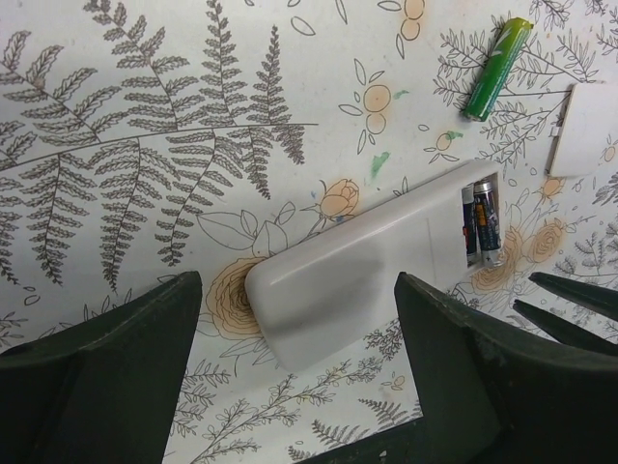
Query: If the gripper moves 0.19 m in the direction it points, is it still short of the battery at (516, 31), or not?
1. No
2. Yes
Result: 1.
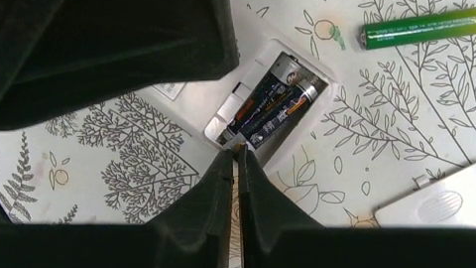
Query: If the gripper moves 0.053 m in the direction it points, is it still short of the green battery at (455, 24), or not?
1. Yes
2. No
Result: 2.
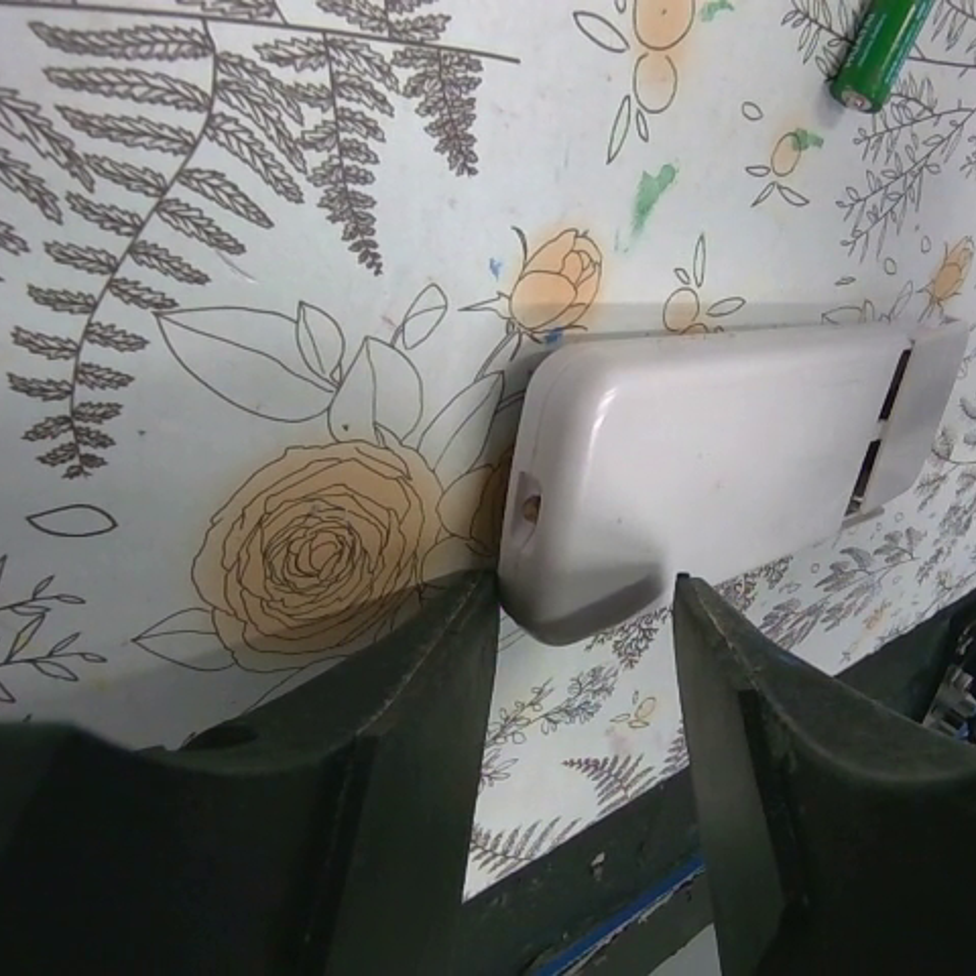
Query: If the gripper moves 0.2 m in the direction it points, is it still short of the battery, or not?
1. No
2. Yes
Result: 1.
